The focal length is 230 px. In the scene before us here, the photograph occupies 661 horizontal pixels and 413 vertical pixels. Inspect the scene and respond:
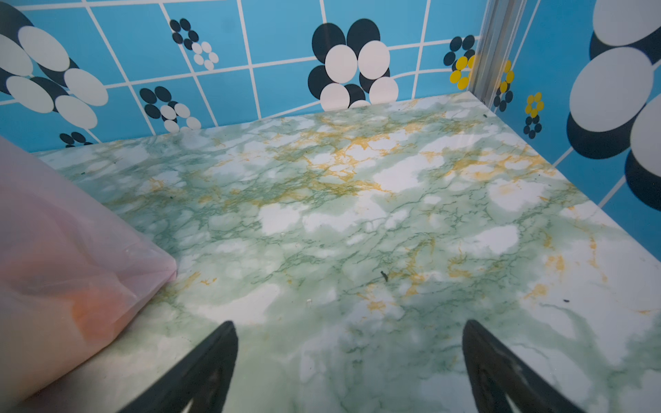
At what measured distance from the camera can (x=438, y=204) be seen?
234 millimetres

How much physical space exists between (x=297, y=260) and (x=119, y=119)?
466 mm

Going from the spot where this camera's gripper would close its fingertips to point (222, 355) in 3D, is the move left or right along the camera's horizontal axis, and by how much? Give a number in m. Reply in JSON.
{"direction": "left", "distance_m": 0.045}

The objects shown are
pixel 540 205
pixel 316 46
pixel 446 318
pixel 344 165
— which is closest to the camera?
pixel 446 318

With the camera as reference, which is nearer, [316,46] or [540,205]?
[540,205]

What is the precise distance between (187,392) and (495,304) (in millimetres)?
186

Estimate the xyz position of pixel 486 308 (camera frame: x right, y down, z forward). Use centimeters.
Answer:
(10.3, 7.2, 16.7)

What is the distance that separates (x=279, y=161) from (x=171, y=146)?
0.656 feet

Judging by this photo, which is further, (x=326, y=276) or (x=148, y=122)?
(x=148, y=122)

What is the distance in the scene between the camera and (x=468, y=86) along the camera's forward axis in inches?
17.59

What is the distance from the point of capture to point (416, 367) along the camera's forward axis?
148 millimetres

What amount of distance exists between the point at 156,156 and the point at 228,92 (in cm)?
15.6

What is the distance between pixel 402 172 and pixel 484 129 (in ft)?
0.469

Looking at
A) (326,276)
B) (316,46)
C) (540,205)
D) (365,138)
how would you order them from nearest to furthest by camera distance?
(326,276) < (540,205) < (365,138) < (316,46)

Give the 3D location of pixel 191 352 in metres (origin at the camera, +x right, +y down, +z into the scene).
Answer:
(-0.047, 0.043, 0.071)

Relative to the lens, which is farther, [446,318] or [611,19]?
[611,19]

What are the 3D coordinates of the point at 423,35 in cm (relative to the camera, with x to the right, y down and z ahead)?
(13.5, -26.4, 39.0)

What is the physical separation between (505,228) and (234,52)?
0.446m

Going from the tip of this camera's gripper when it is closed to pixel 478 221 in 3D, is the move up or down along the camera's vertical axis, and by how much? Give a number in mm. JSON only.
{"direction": "up", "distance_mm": 34}

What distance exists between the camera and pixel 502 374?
0.071m

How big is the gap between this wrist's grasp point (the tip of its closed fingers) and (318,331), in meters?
0.082

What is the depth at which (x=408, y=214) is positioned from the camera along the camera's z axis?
0.230 m

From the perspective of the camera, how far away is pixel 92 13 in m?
0.331

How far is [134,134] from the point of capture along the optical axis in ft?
1.436

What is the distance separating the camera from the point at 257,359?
158mm

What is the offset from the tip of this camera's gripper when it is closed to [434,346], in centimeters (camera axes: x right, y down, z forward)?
(6.0, 3.9, 5.9)

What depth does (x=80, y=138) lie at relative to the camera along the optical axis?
1.413 ft
